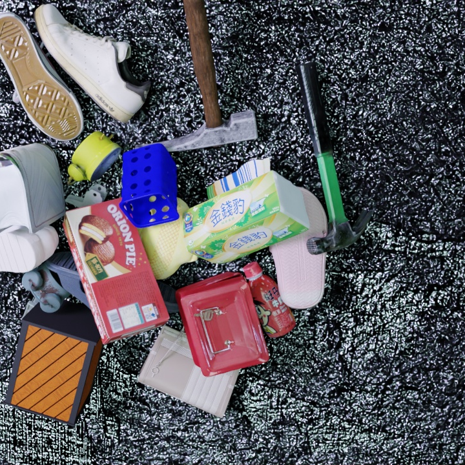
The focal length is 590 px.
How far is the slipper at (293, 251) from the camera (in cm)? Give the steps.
Edge pixels: (299, 187), (295, 309)
True span across the view ≈ 21.8 cm
Apparent span = √((299 − 295)² + (309 − 187)²) = 122 px
Depth = focal length × true span / apparent span = 590 × 21.8 / 122 = 105.4 cm
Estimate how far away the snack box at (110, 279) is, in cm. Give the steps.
Edge pixels: (92, 205), (137, 333)
True span across the view ≈ 23.7 cm
Apparent span = √((137 − 92)² + (333 − 205)²) = 136 px
Depth = focal length × true span / apparent span = 590 × 23.7 / 136 = 102.8 cm
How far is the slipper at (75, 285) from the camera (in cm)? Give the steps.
Edge pixels: (47, 268), (178, 310)
True span across the view ≈ 25.8 cm
Apparent span = √((178 − 47)² + (310 − 268)²) = 138 px
Depth = focal length × true span / apparent span = 590 × 25.8 / 138 = 110.3 cm
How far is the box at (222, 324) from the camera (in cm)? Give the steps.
Edge pixels: (209, 277), (235, 369)
True span across the view ≈ 17.2 cm
Apparent span = √((235 − 209)² + (369 − 277)²) = 96 px
Depth = focal length × true span / apparent span = 590 × 17.2 / 96 = 105.7 cm
